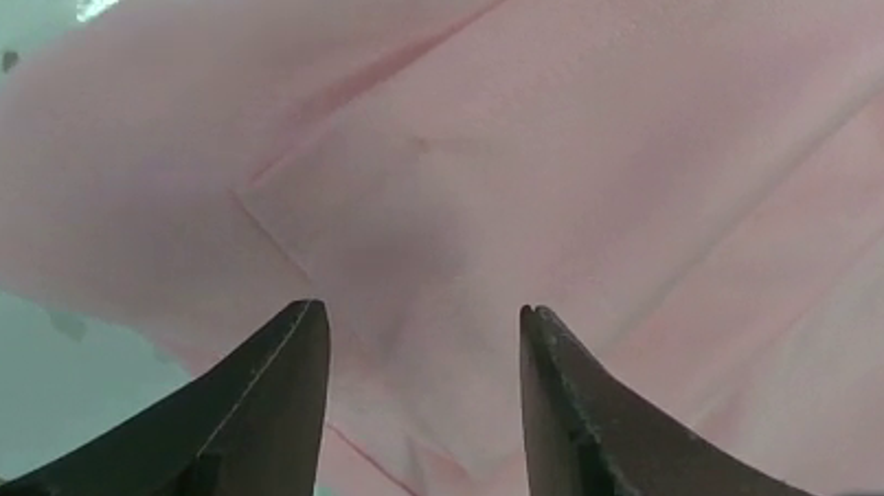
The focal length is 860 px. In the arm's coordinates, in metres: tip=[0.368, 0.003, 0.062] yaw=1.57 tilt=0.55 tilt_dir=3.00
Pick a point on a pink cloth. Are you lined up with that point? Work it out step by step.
Pink cloth: at (705, 18)
Where the gripper would land: (411, 225)
Offset right in the image ≈ 0.064 m
Offset up in the image ≈ 0.045 m
Image right, in the arm's axes = (cos(yaw), sin(yaw)) = (cos(1.57), sin(1.57)) = (0.001, 1.000)
Image up, in the arm's axes = (-sin(yaw), cos(yaw)) = (-1.000, 0.001)
Move = offset right · image right + offset up · image up = 0.064 · (0.001, 1.000) + 0.045 · (-1.000, 0.001) = (-0.045, 0.064) m
Target = tip + move = (0.368, 0.003) + (-0.045, 0.064) = (0.323, 0.067) m
Distance to move = √((-0.045)² + 0.064²) = 0.078 m
Lined up (within 0.02 m)? 0.078 ≥ 0.02, so no
